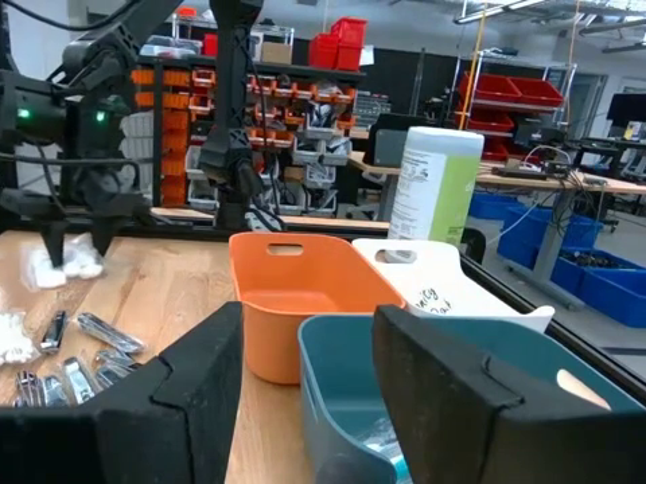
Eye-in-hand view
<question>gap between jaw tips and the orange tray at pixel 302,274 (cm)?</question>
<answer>43.5 centimetres</answer>
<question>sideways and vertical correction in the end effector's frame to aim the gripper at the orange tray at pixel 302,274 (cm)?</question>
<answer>right by 3.6 centimetres / down by 17.2 centimetres</answer>
